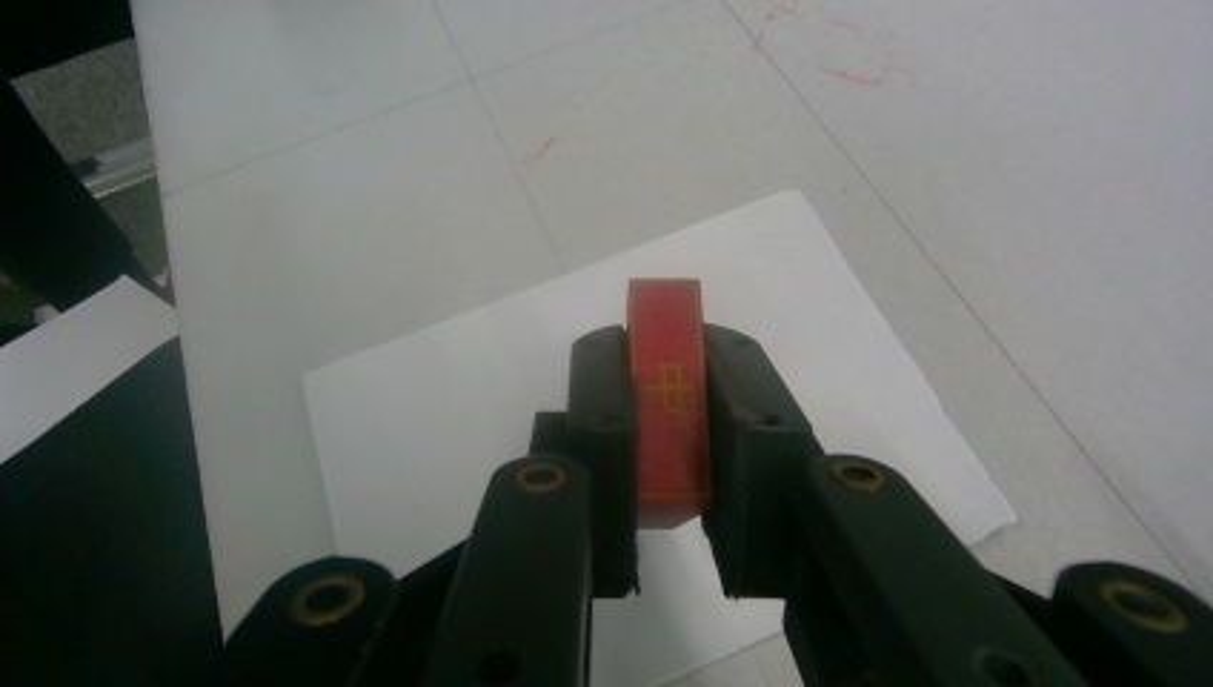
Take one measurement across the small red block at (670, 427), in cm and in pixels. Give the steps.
Physical span: about 3.7 cm
Endpoints: (662, 283), (677, 525)
Apparent span = sqrt((677 - 662)^2 + (525 - 283)^2) = 242 px
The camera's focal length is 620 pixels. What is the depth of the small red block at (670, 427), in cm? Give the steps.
Depth = focal length * physical span / apparent span = 620 * 3.7 / 242 = 9.5 cm
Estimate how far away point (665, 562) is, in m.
0.139
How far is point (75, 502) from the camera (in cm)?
17.2
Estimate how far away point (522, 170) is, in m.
0.191
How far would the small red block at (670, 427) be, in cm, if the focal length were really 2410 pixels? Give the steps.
Depth = focal length * physical span / apparent span = 2410 * 3.7 / 242 = 36.8 cm
